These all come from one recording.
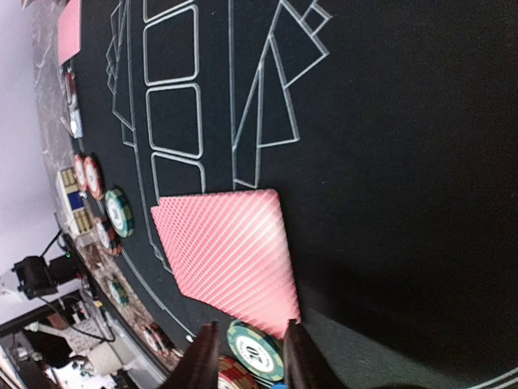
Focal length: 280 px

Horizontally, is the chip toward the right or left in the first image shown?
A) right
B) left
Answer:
B
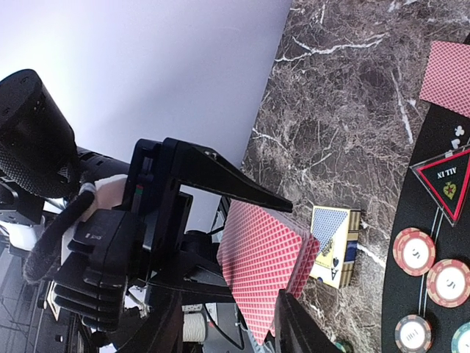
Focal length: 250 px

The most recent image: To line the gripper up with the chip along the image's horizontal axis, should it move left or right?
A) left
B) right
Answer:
B
